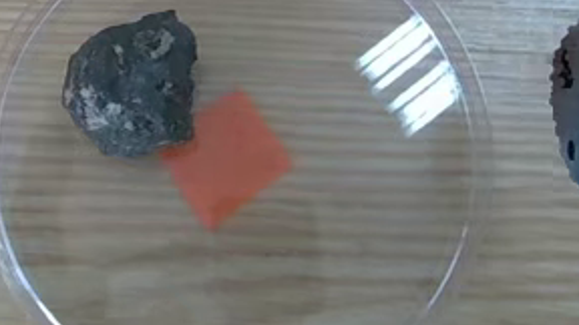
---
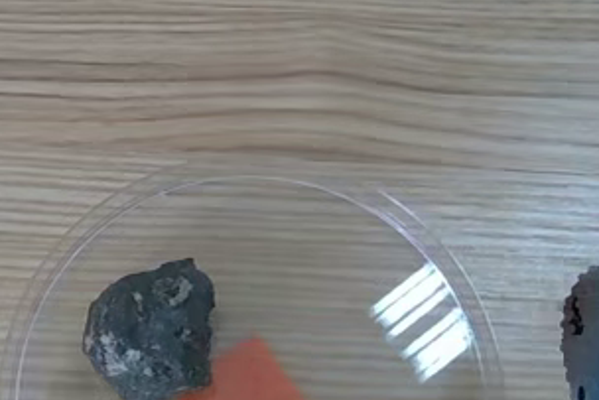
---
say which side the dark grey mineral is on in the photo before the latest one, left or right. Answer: Left.
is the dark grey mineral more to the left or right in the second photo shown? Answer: Left.
